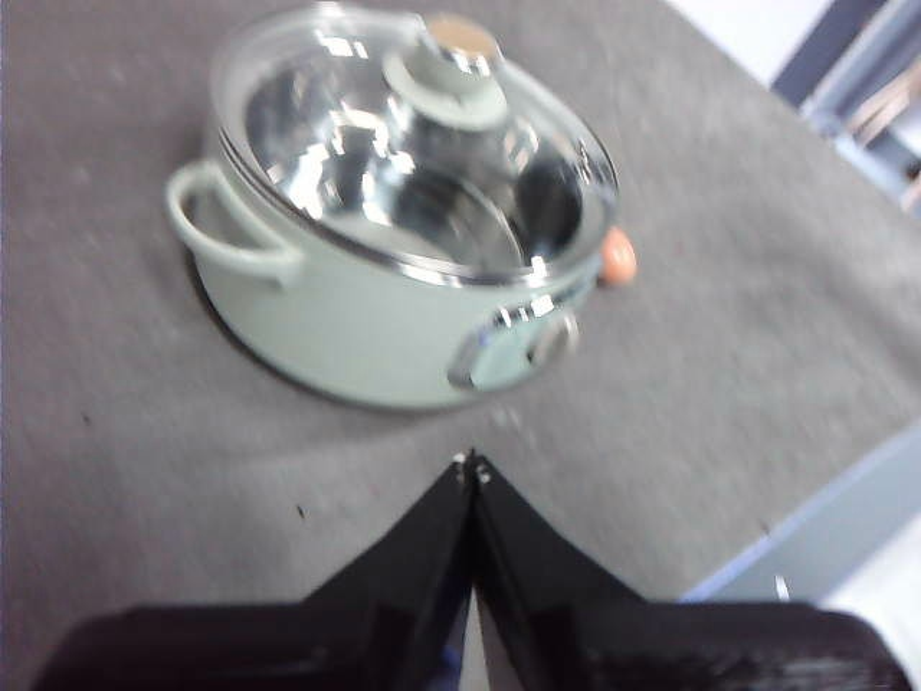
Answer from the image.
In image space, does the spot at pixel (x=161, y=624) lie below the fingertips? Yes.
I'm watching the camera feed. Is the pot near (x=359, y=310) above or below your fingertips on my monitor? In the image, the pot near (x=359, y=310) is above the fingertips.
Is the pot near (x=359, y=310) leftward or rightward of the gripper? Easy: left.
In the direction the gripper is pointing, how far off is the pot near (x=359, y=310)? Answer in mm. It's 195 mm.
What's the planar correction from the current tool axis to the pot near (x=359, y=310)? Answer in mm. You'd move 56 mm to the left and 25 mm down.
